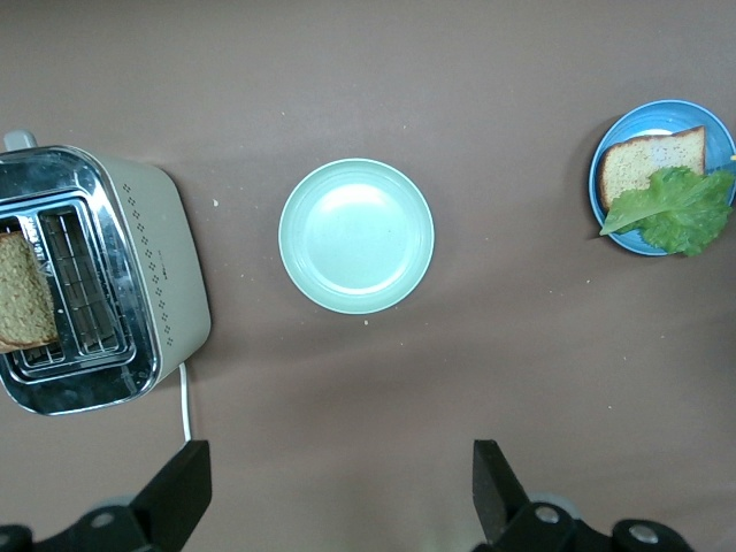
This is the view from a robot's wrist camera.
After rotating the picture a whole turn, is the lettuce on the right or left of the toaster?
right
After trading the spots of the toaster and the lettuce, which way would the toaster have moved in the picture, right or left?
right
